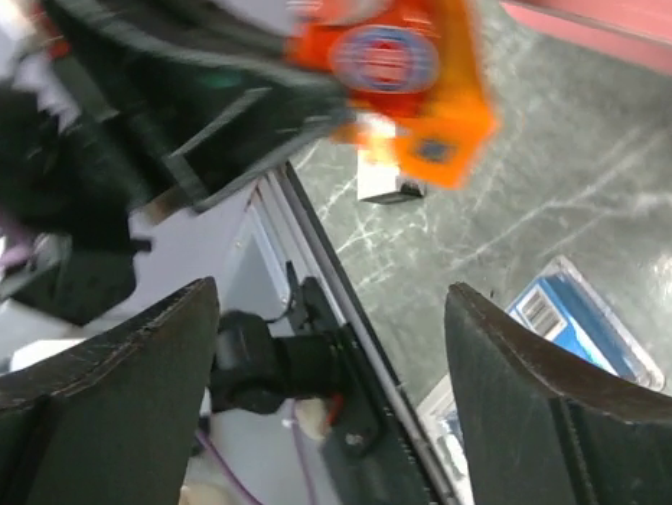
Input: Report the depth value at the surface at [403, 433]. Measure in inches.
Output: Looking through the camera, the surface at [403, 433] is about 20.0in away.
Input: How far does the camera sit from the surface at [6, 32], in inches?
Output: In camera coordinates, the surface at [6, 32] has a depth of 20.3in.
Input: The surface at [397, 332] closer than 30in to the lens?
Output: Yep.
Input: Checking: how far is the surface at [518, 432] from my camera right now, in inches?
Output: From the viewpoint of this photo, the surface at [518, 432] is 3.2in away.
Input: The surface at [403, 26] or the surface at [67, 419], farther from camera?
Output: Of the pair the surface at [403, 26] and the surface at [67, 419], the one farther out is the surface at [403, 26].
